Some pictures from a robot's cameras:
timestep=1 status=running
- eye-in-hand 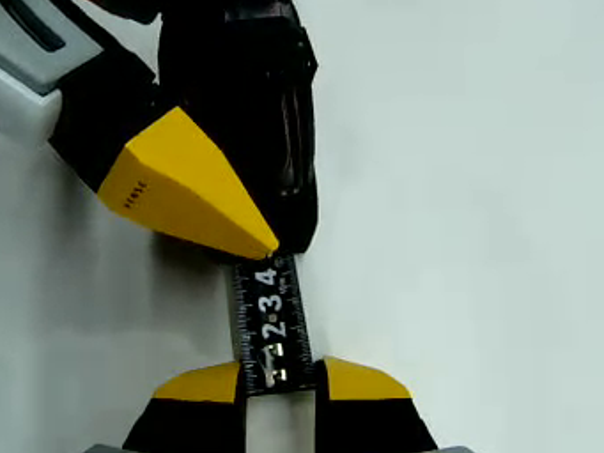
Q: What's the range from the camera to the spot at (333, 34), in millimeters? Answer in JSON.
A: {"result_mm": 210}
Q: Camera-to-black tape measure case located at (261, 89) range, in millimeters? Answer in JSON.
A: {"result_mm": 102}
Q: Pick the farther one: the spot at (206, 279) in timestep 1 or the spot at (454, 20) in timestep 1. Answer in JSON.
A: {"result": "spot at (454, 20) in timestep 1"}
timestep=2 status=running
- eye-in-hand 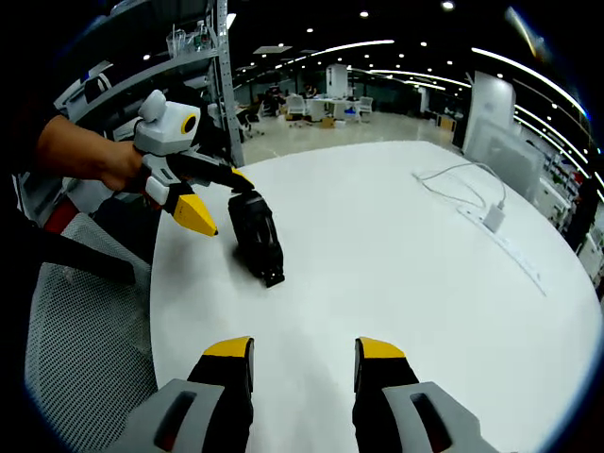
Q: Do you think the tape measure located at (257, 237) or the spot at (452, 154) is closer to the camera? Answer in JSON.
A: {"result": "tape measure located at (257, 237)"}
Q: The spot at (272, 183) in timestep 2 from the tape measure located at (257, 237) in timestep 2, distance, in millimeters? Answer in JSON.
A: {"result_mm": 247}
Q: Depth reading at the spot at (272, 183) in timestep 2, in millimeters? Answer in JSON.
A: {"result_mm": 427}
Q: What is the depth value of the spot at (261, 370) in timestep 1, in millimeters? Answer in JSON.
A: {"result_mm": 112}
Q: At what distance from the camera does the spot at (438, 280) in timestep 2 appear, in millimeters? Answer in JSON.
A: {"result_mm": 221}
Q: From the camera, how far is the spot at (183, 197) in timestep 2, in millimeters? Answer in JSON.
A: {"result_mm": 152}
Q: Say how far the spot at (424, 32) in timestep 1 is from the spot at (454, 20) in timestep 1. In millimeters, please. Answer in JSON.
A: {"result_mm": 36}
